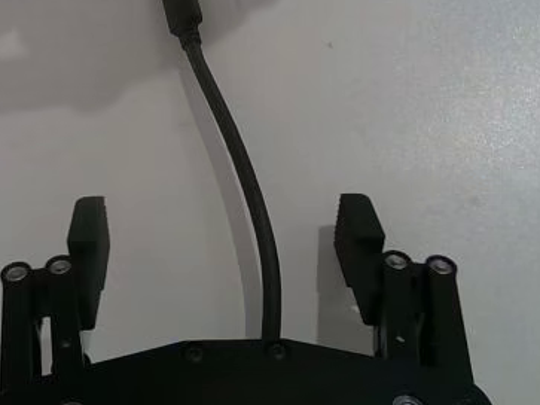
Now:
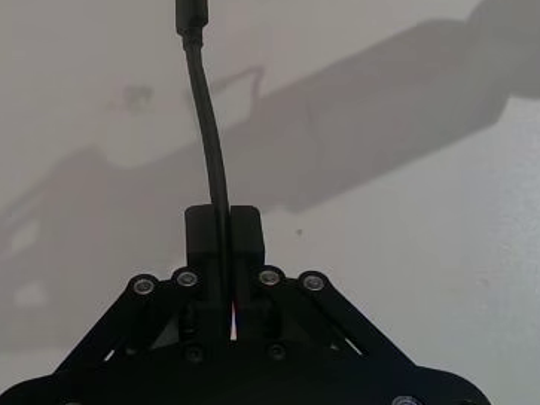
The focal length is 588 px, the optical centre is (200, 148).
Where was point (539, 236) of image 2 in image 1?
[532, 129]
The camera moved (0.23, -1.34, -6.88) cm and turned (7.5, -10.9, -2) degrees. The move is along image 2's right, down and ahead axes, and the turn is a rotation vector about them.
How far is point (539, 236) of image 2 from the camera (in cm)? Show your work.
Same point in image 1: (532, 129)
Lens distortion: small
Corrected for the turn = (532, 129) rotated by (-7.5, 10.9, 2) degrees = (702, 225)
Shift in x = 702 - 539 = 163 px
Pixels from centre = 702 - 200 = 502 px
Depth = (focal length × move right - pixels from centre × move ahead) / shift = (588 × 0.23 - 502 × (-6.88)) / 163 = (135.24 - (-3453.76)) / 163 = 3589 / 163 = 22.0 cm
